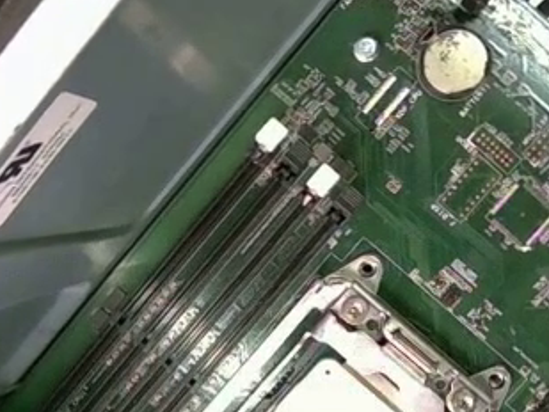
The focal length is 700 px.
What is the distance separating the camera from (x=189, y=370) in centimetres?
23.1

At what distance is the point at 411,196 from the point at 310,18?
0.209ft

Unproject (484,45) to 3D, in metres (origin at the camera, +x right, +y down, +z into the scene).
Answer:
(0.065, -0.049, 0.217)

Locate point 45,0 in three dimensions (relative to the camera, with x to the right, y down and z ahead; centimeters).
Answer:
(-2.6, -2.3, 8.2)

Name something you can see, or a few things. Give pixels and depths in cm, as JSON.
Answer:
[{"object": "silvery cpu cover", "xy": [416, 361], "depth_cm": 21.9}]

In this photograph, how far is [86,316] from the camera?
23.5 cm

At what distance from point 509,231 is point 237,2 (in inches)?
4.67

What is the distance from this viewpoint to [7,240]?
142 millimetres

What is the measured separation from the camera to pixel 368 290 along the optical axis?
0.735 ft

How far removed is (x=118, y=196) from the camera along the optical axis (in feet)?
0.62

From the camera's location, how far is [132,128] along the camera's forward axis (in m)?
0.16

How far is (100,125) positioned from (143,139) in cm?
3.0

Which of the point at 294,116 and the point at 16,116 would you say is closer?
the point at 16,116

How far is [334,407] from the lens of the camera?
0.22m

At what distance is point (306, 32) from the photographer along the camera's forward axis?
226 millimetres

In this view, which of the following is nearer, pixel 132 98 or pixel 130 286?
pixel 132 98

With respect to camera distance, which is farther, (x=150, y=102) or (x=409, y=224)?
(x=409, y=224)
